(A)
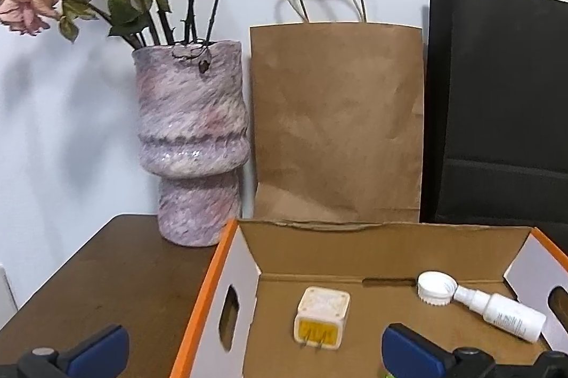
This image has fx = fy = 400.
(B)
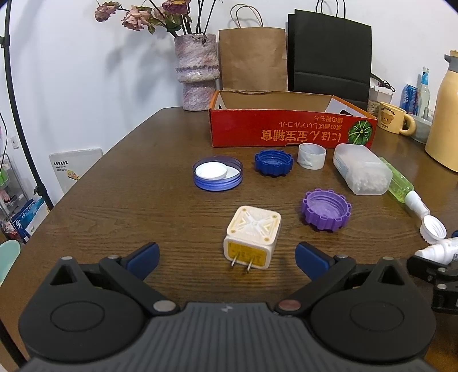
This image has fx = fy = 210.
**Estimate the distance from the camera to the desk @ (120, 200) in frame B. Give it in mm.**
266 millimeters

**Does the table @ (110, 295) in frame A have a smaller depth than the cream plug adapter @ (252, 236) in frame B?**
No

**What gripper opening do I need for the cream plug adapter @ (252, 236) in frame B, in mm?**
41 millimeters

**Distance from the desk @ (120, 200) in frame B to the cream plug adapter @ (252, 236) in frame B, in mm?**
195 millimeters

